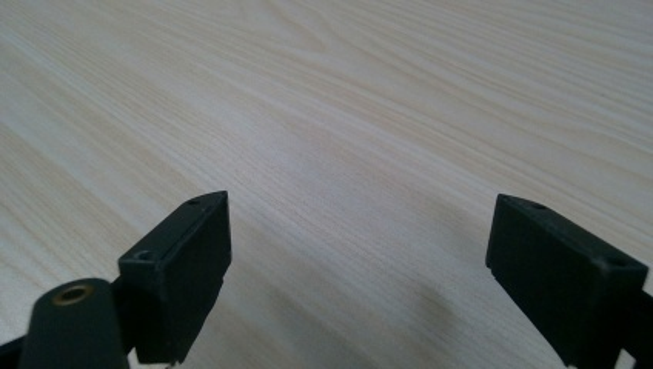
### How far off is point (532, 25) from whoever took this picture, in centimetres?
20.6 cm.

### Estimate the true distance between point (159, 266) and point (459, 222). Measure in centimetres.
11.1 cm.

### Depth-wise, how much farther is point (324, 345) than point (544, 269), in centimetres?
3.8 cm.

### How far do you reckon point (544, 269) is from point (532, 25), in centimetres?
19.6 cm.

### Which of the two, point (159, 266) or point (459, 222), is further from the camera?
Point (459, 222).

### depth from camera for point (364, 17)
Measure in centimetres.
20.4 cm.

